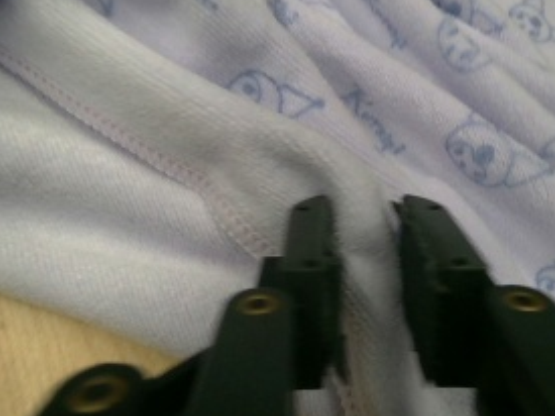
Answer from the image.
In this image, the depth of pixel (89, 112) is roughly 11.2 cm.
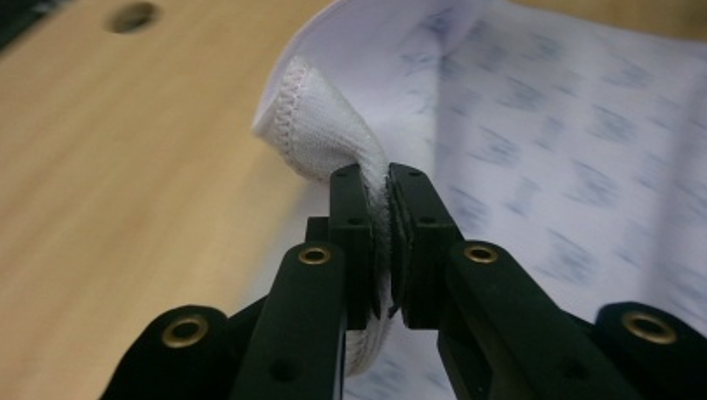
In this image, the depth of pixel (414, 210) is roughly 8.8 cm.
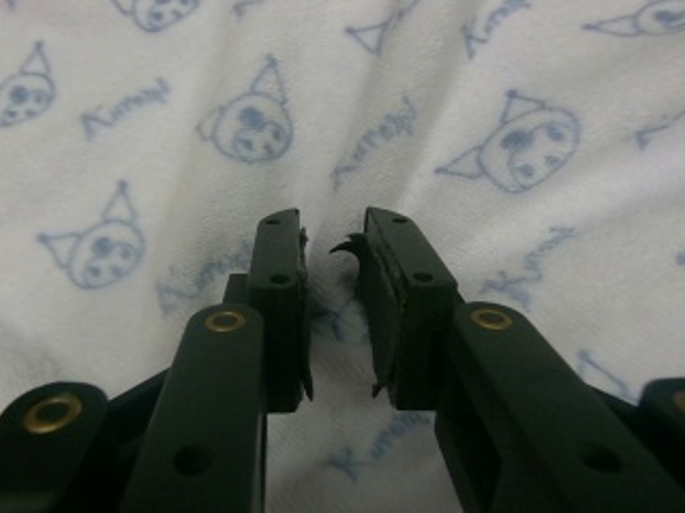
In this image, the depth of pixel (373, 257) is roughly 9.5 cm.
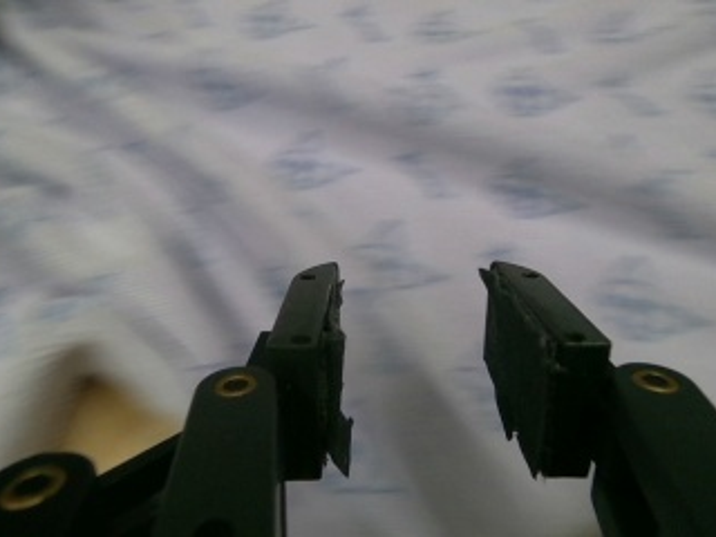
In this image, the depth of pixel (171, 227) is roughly 18.3 cm.
